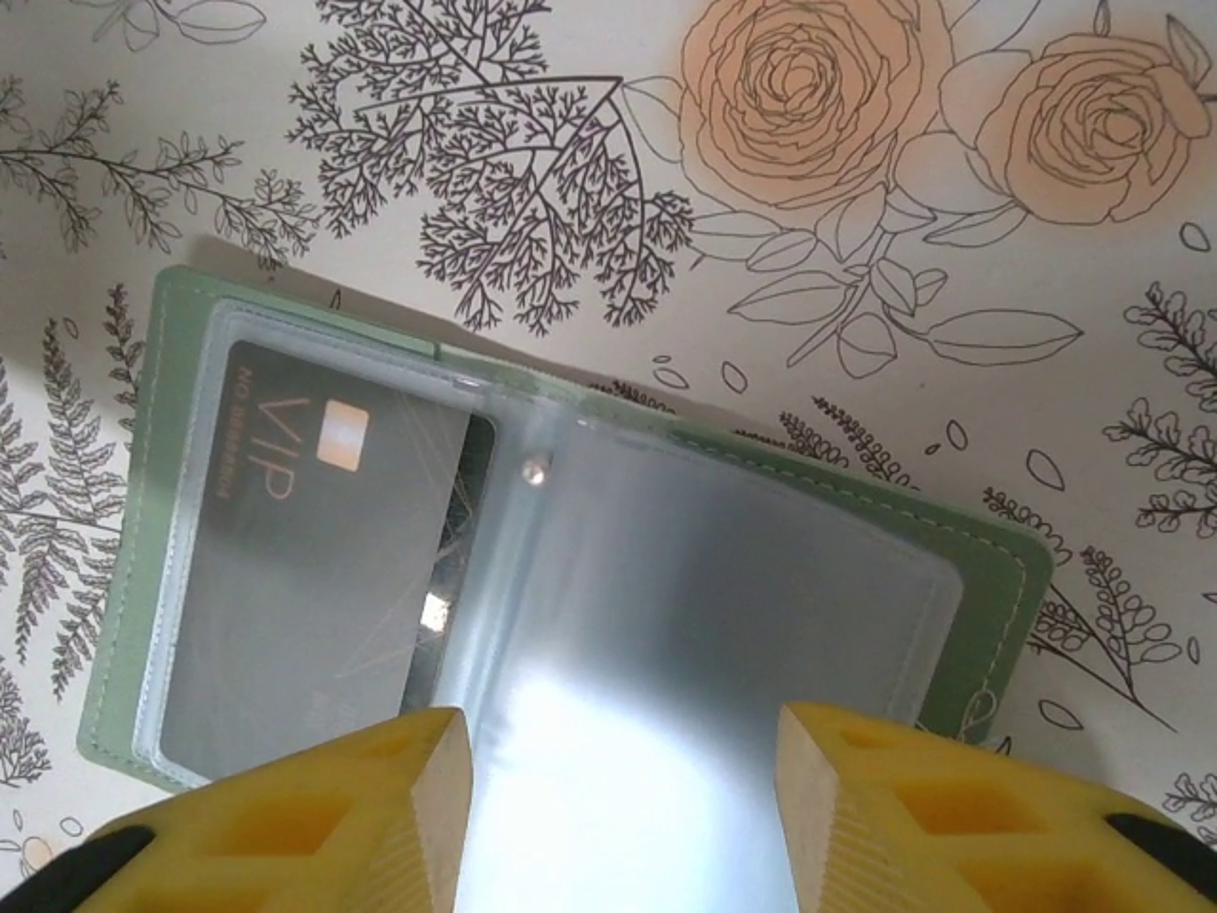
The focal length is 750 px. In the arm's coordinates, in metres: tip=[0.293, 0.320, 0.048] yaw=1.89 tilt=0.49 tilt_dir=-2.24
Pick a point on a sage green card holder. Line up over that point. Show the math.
Sage green card holder: at (383, 524)
Spot straight below the gripper: (676, 661)
Error right in the picture: about -0.056 m
Error up in the picture: about 0.023 m
Picture right, in the arm's axes = (cos(yaw), sin(yaw)) = (cos(1.89), sin(1.89)) = (-0.314, 0.949)
Picture up, in the arm's axes = (-sin(yaw), cos(yaw)) = (-0.949, -0.314)
Move = error right * picture right + error up * picture up = -0.056 * (-0.314, 0.949) + 0.023 * (-0.949, -0.314) = (-0.004, -0.060) m
New position = tip + move = (0.293, 0.320) + (-0.004, -0.060) = (0.289, 0.260) m
Distance to move = sqrt((-0.004)^2 + (-0.060)^2) = 0.060 m
Lined up before the move (within 0.02 m)? 0.060 >= 0.02, so no
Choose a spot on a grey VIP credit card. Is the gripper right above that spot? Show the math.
Grey VIP credit card: at (345, 480)
Spot straight below the gripper: (676, 661)
Error right in the picture: about -0.063 m
Error up in the picture: about 0.031 m
Picture right, in the arm's axes = (cos(yaw), sin(yaw)) = (cos(1.89), sin(1.89)) = (-0.314, 0.949)
Picture up, in the arm's axes = (-sin(yaw), cos(yaw)) = (-0.949, -0.314)
Move = error right * picture right + error up * picture up = -0.063 * (-0.314, 0.949) + 0.031 * (-0.949, -0.314) = (-0.010, -0.070) m
New position = tip + move = (0.293, 0.320) + (-0.010, -0.070) = (0.283, 0.250) m
Distance to move = sqrt((-0.010)^2 + (-0.070)^2) = 0.071 m
Lined up (within 0.02 m)? 0.071 >= 0.02, so no
